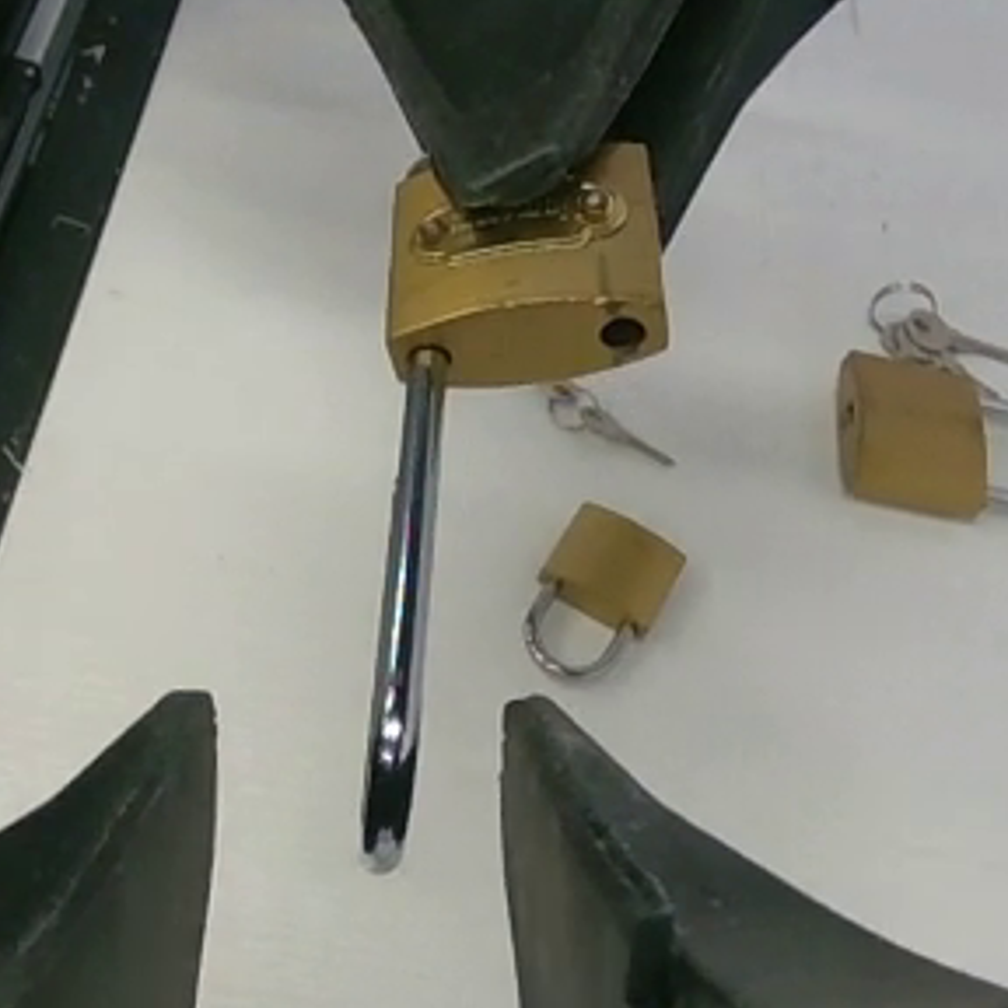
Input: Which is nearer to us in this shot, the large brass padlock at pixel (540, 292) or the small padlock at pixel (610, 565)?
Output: I'd say the large brass padlock.
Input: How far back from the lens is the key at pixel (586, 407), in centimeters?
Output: That's 46.1 cm.
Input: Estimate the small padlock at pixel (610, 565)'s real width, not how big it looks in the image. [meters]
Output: Approximately 0.036 m.
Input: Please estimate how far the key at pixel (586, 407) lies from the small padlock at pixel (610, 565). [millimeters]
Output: Approximately 70 mm.
